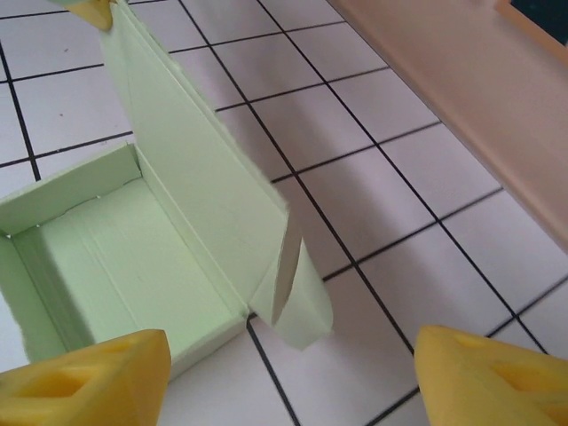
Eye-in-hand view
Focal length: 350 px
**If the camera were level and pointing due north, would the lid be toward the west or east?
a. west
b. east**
a

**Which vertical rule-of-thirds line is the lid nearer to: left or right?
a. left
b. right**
a

